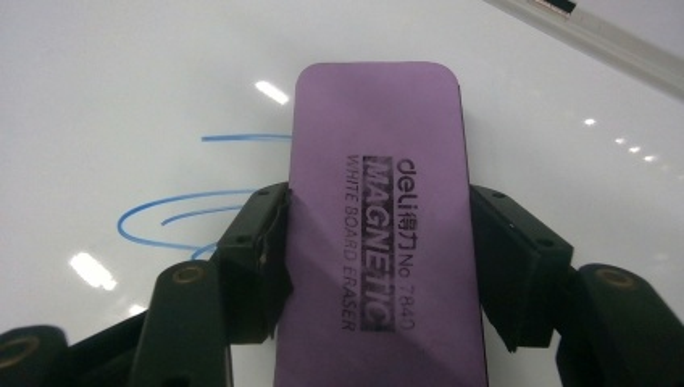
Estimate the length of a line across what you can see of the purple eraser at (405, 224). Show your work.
Actual size ~ 4.3 cm
Edge pixels: (289, 224), (470, 224)
Apparent size = 470 - 289 = 181 px
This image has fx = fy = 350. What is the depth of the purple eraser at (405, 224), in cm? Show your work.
Distance from the camera = focal length * actual size / apparent size = 350 * 4.3 / 181 = 8.3 cm
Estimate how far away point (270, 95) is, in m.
0.140
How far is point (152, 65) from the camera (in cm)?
14.5
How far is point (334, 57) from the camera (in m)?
0.145
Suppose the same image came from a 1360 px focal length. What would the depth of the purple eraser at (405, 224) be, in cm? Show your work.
Distance from the camera = focal length * actual size / apparent size = 1360 * 4.3 / 181 = 32.3 cm
